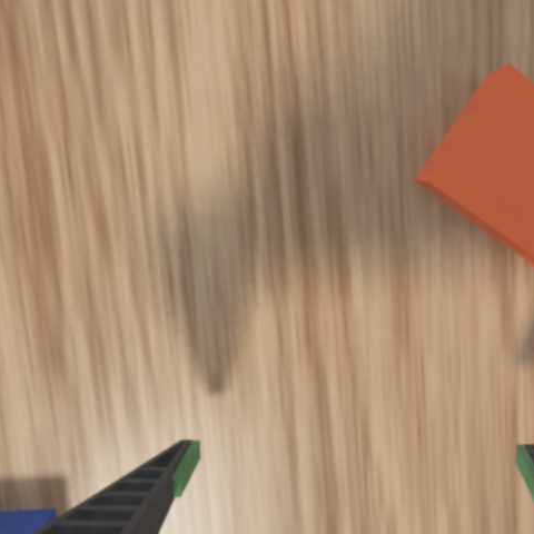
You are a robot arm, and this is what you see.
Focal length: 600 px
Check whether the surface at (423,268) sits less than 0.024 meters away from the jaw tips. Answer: No.
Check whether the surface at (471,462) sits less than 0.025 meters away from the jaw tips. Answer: No.
